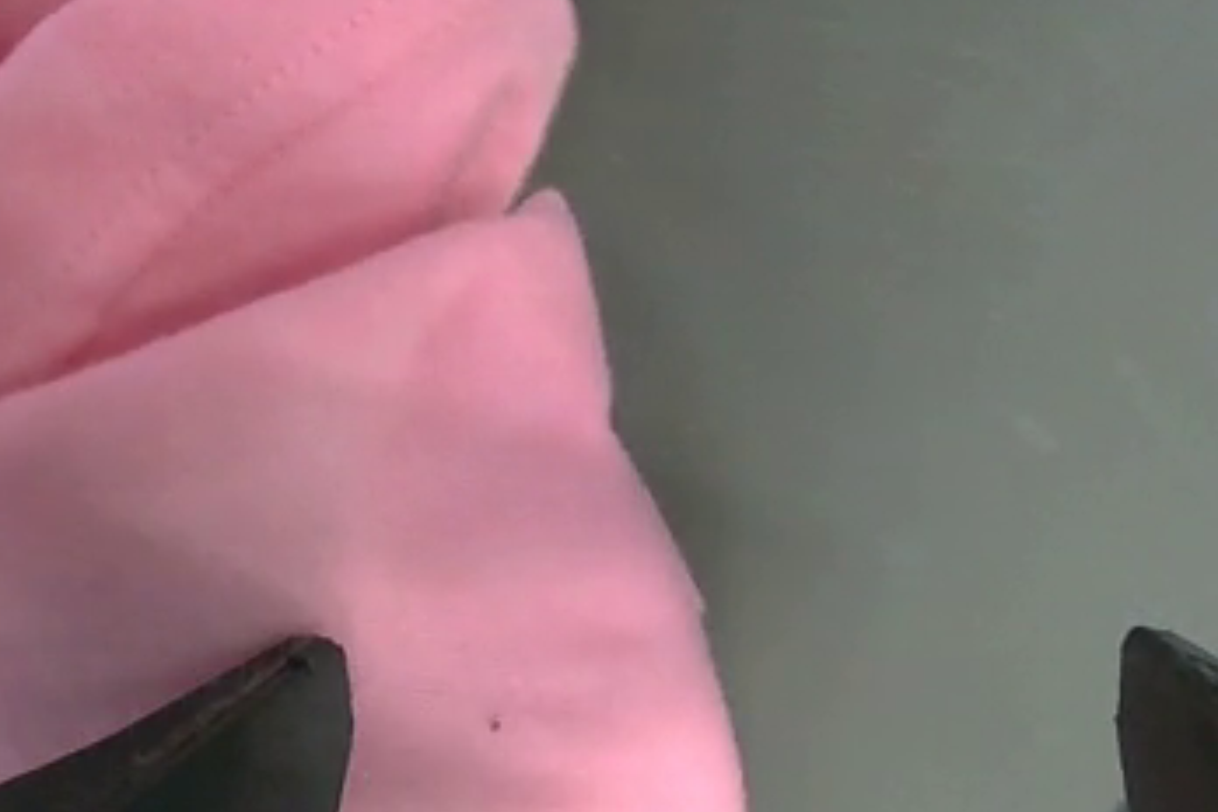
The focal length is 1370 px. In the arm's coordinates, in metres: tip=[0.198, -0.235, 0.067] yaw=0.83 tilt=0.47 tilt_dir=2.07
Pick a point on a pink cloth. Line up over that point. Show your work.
Pink cloth: pixel (110, 351)
Spot straight below the gripper: (696, 566)
Error right in the picture ≈ -0.061 m
Error up in the picture ≈ 0.035 m
Picture right, in the arm's axes = (cos(yaw), sin(yaw)) = (cos(0.83), sin(0.83)) = (0.675, 0.738)
Picture up, in the arm's axes = (-sin(yaw), cos(yaw)) = (-0.738, 0.675)
Move = error right × picture right + error up × picture up = -0.061 × (0.675, 0.738) + 0.035 × (-0.738, 0.675) = (-0.067, -0.021) m
Target = tip + move = (0.198, -0.235) + (-0.067, -0.021) = (0.131, -0.256) m
Distance to move = √((-0.067)² + (-0.021)²) = 0.070 m
Lined up before the move (within 0.02 m)? 0.070 ≥ 0.02, so no
